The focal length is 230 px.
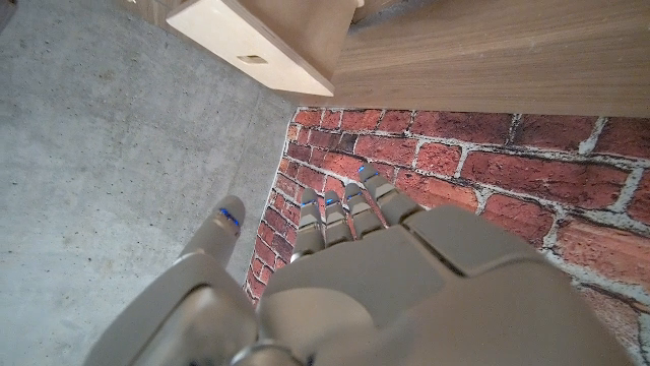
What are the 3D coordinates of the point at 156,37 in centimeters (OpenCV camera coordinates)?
(-43.6, -37.2, 60.7)

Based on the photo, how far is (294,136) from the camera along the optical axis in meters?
0.962

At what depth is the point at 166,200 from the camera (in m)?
0.734

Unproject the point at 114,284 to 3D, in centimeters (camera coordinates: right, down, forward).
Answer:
(-65.5, 28.0, 72.3)

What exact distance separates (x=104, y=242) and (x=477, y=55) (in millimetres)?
976

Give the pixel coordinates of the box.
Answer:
[254, 41]

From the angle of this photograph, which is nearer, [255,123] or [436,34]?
[436,34]

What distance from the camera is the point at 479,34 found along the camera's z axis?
25.4 centimetres

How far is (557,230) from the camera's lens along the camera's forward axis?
0.316 meters

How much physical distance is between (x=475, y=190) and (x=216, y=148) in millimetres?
753

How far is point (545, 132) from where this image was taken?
1.148 feet

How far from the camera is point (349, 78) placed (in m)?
0.506

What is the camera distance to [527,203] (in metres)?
0.348

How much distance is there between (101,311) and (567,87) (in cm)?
119.9

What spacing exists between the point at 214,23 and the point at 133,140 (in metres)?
0.610

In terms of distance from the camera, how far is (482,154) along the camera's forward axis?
0.411 metres

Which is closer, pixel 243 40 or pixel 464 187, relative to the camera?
pixel 243 40

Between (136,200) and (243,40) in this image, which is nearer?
(243,40)
